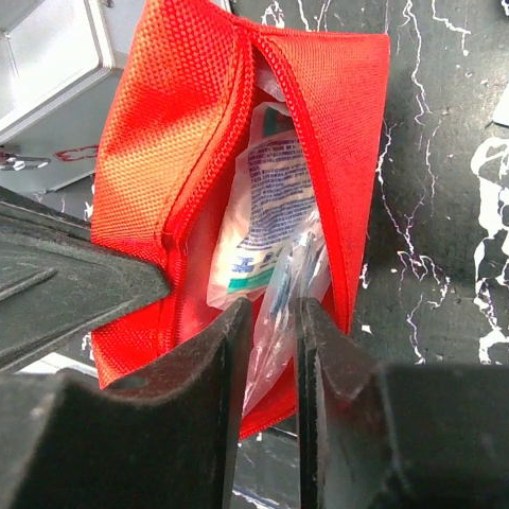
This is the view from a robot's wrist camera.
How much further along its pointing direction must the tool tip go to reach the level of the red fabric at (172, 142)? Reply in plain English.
1.2cm ahead.

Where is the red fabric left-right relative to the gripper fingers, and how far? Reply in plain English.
2.4cm to the left, more or less.

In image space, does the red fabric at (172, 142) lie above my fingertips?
Yes.

